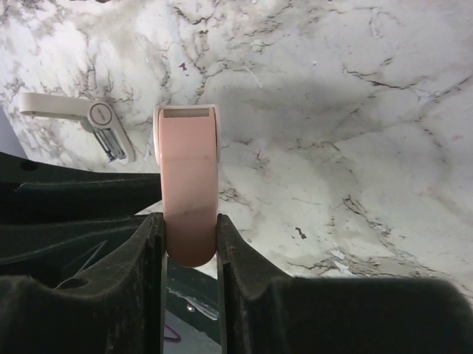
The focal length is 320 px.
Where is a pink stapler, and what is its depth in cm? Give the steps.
Position in the image: (187, 163)
Opposite edges: (186, 105), (186, 265)
Apparent size = 265 - 105 = 160 px
Physical size: about 6.8 cm
Depth = focal length * physical size / apparent size = 320 * 6.8 / 160 = 13.6 cm
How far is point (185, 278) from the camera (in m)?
0.381
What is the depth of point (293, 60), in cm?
16.1
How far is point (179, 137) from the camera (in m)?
0.123
